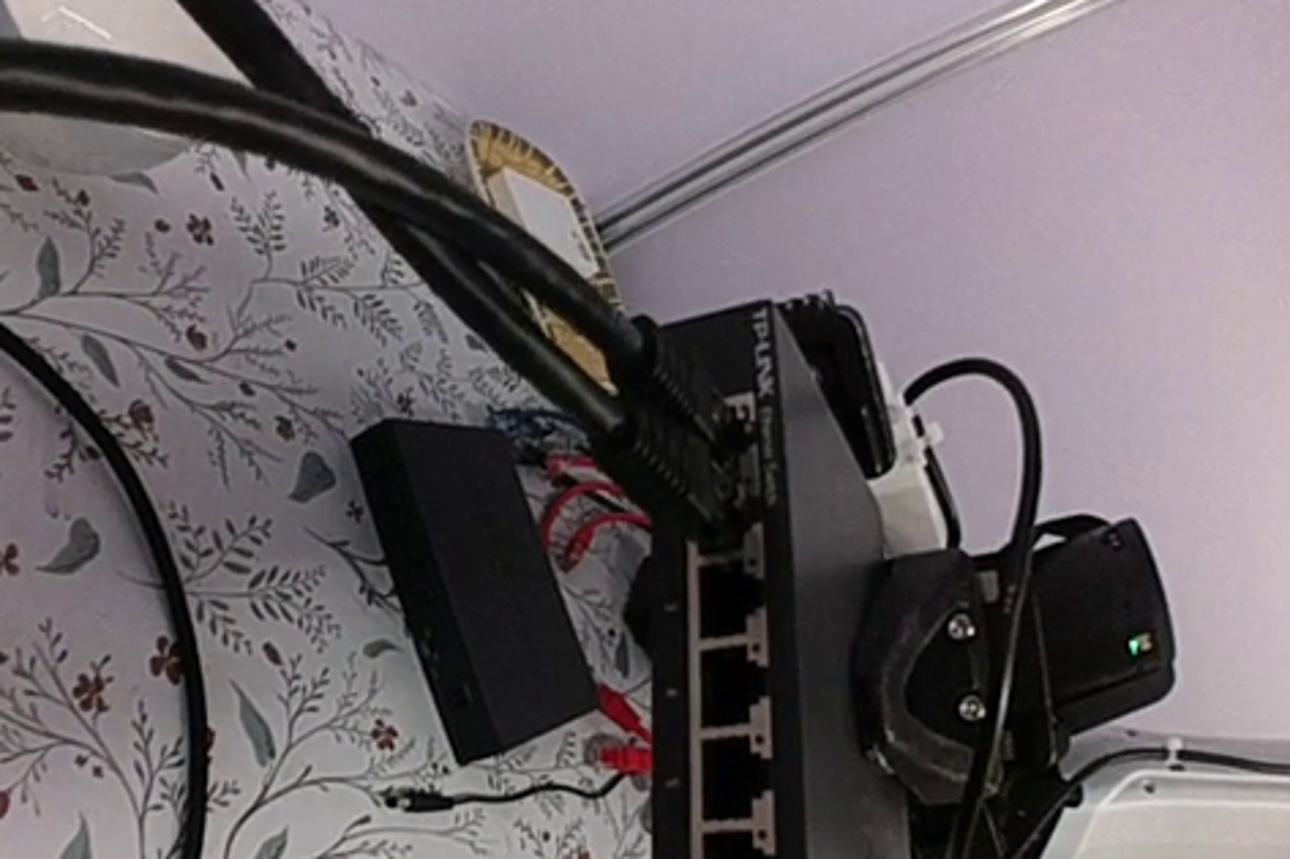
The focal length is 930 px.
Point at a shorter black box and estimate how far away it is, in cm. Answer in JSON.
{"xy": [473, 582], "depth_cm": 42.4}
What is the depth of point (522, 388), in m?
0.599
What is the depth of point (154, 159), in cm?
29.8
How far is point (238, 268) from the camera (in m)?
0.394
